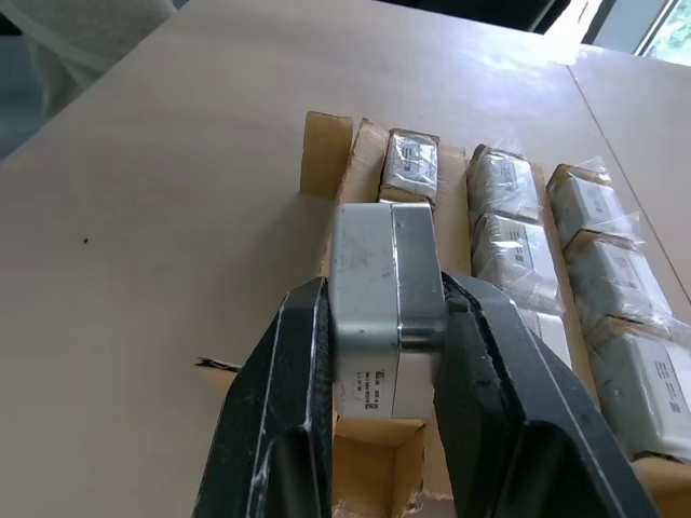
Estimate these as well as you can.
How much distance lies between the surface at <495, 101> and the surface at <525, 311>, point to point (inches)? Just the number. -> 10.9
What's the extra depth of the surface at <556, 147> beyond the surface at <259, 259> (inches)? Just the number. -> 4.7
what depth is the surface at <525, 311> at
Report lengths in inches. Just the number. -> 6.0
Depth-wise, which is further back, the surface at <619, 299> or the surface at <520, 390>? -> surface at <619, 299>
